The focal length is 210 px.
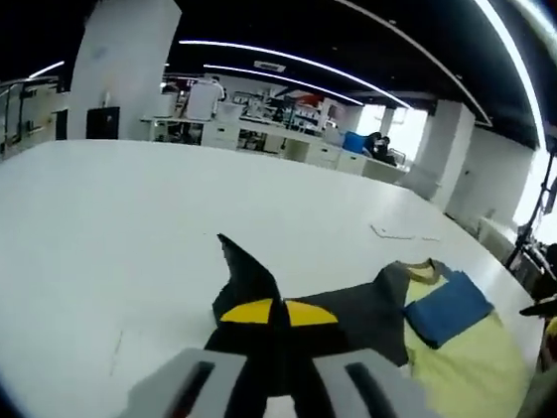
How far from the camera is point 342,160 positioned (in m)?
2.388

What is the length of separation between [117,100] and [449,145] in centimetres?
537.1

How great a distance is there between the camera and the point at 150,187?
414 mm

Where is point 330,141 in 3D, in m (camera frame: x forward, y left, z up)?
(2.882, -0.752, 0.985)

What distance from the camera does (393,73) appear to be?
3.414 m

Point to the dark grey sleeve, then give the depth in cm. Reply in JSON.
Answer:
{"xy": [346, 312], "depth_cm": 23.3}

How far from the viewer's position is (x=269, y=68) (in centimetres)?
514.4

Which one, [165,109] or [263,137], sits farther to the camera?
[263,137]

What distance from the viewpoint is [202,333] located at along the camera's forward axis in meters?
0.169

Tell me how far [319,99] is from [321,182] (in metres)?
5.811

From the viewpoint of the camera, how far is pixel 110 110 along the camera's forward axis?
55.70 inches

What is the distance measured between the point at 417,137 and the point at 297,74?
388.2cm

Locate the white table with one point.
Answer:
[78,229]

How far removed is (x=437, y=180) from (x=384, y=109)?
3.162 meters

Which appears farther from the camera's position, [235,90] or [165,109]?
[235,90]

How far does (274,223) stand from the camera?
1.315ft

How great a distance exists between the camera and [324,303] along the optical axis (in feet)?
0.797

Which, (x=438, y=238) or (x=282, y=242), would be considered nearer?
(x=282, y=242)

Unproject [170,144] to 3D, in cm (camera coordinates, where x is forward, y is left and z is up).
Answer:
(81.9, 48.4, 29.2)
